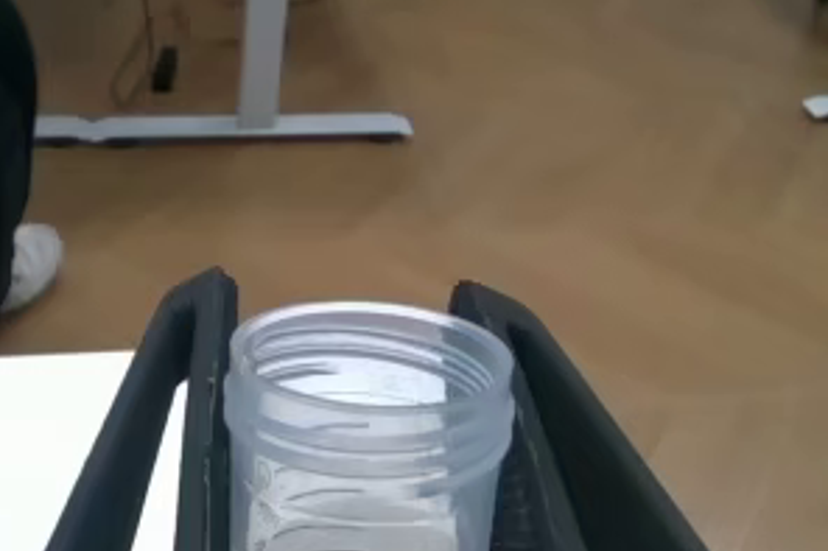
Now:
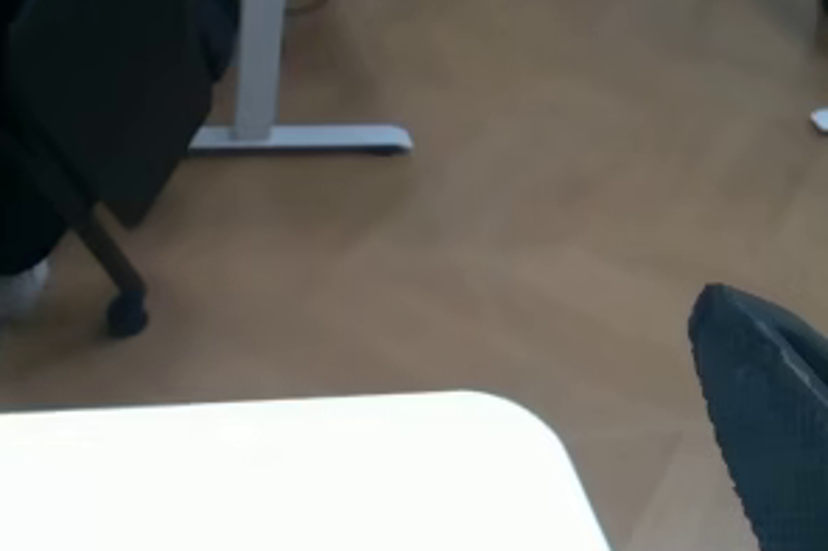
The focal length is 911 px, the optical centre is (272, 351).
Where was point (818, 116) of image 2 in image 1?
[810, 103]
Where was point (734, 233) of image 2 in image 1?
[726, 217]
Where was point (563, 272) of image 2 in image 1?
[559, 256]
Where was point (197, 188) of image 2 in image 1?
[203, 175]
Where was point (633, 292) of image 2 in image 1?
[627, 274]
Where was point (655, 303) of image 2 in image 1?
[649, 285]
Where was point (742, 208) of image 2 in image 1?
[734, 193]
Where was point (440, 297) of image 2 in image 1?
[439, 280]
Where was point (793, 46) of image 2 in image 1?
[787, 34]
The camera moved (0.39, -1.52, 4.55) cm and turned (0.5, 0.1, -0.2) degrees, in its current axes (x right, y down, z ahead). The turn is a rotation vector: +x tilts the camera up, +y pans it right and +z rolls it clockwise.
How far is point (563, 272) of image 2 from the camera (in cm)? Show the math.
In image 1: (559, 256)
Lens distortion: small
With the camera's turn undone = (559, 256) rotated by (-0.5, -0.1, 0.2) degrees = (557, 265)
Disparity in y = 265 - 272 = -7 px, too small to triangulate
Estimated depth ≈ 145.6 cm
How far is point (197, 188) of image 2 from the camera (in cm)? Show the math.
In image 1: (203, 175)
Lens distortion: small
With the camera's turn undone = (203, 175) rotated by (-0.5, -0.1, 0.2) degrees = (202, 183)
Disparity in x = 202 - 197 = 5 px, too small to triangulate
Estimated depth ≈ 152.7 cm
